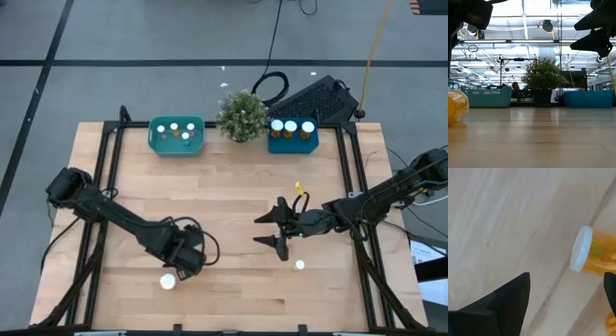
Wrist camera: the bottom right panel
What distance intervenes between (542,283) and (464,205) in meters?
0.128

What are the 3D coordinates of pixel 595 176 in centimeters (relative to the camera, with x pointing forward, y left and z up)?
(14.8, -6.5, 7.8)

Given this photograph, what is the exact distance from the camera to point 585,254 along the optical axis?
0.414 ft

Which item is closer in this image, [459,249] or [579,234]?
[579,234]

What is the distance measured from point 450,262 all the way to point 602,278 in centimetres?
19.0

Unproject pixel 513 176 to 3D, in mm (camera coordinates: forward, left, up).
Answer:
(168, 20, 82)

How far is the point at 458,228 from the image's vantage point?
195 mm

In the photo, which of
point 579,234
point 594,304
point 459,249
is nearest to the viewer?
point 579,234

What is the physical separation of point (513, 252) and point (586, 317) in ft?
0.399

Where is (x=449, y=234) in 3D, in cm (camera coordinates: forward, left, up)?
(19.9, 9.9, 2.1)

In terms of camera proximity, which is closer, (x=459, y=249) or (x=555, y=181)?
(x=555, y=181)

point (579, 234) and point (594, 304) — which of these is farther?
point (594, 304)

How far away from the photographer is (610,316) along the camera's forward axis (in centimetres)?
16.9

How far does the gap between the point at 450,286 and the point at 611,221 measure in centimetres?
21.6

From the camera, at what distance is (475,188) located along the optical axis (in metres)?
0.180

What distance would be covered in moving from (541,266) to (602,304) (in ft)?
0.289

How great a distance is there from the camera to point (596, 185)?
5.89 inches

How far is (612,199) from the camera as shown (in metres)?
0.148

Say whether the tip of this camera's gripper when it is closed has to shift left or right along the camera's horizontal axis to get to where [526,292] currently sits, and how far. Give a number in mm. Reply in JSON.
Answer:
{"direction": "left", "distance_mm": 30}

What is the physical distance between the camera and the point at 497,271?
194 mm

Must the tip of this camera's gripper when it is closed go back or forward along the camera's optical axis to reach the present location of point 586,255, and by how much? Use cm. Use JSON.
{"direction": "forward", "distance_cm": 2.0}

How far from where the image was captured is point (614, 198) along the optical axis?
5.81 inches

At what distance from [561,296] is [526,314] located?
0.052m

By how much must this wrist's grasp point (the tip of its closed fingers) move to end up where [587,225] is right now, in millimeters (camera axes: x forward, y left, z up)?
(52, -35, 50)

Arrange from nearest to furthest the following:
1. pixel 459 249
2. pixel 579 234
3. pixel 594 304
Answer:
pixel 579 234, pixel 594 304, pixel 459 249

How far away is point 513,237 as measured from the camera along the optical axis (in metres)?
0.181

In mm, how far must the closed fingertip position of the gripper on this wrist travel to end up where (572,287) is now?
77
